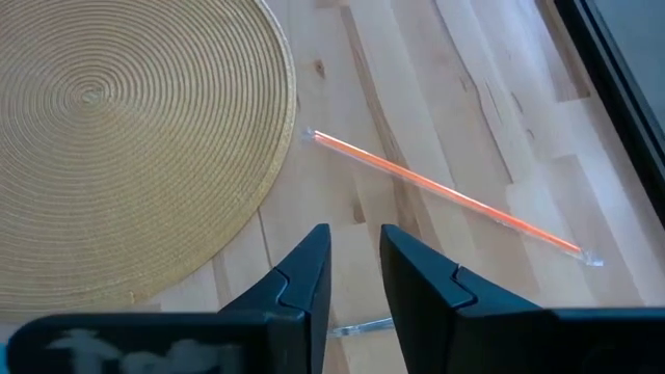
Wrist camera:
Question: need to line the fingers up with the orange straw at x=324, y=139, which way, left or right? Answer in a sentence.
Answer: To center on the orange straw at x=324, y=139, the arm must translate left.

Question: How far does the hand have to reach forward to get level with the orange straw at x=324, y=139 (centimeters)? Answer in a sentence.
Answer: The approach-axis offset between the TCP and the orange straw at x=324, y=139 is 20.5 cm.

